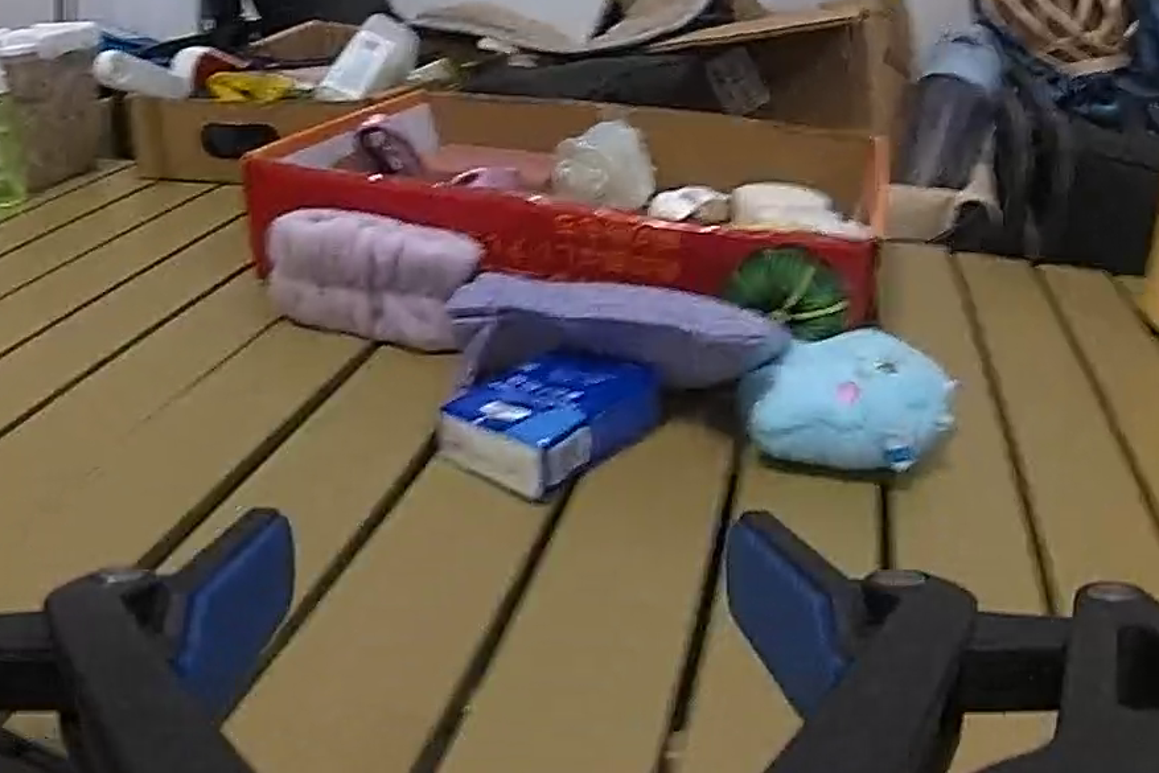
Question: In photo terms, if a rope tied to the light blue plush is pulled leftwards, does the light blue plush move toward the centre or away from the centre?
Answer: toward the centre

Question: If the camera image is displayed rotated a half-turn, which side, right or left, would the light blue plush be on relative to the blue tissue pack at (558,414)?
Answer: left

